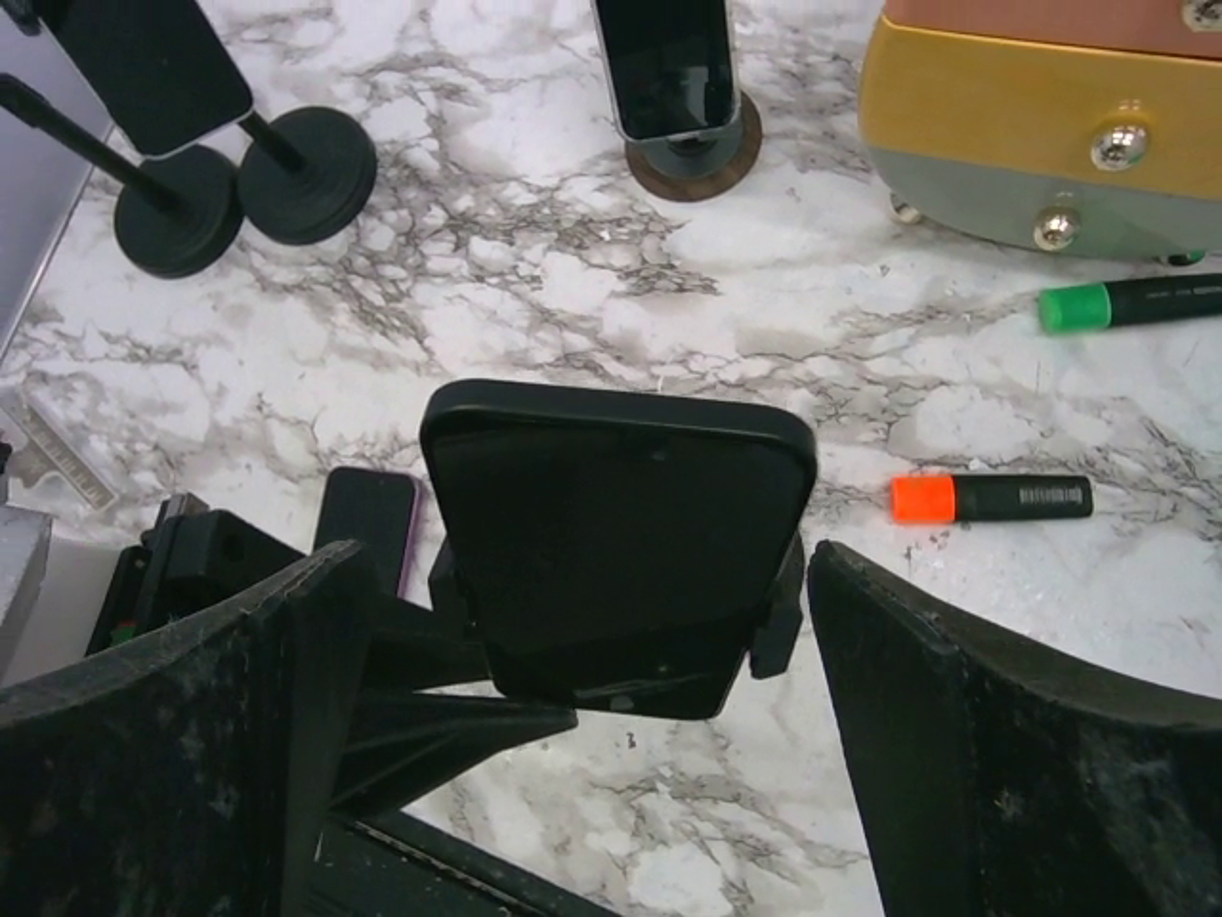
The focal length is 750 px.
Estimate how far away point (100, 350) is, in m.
0.589
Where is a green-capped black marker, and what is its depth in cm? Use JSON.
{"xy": [1148, 300], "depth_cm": 42.0}
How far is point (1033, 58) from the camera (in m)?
0.303
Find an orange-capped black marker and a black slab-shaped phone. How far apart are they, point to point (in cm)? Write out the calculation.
Orange-capped black marker: at (927, 497), depth ≈ 42.3 cm
Black slab-shaped phone: at (621, 526), depth ≈ 15.4 cm
Gap in the image plane ≈ 17.5 cm
Depth gap = 42.3 - 15.4 = 26.9 cm
Straight-line distance = sqrt(gap in the image plane^2 + depth gap^2) = sqrt(17.5^2 + 26.9^2) = 32.1 cm
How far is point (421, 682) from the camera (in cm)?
25.8
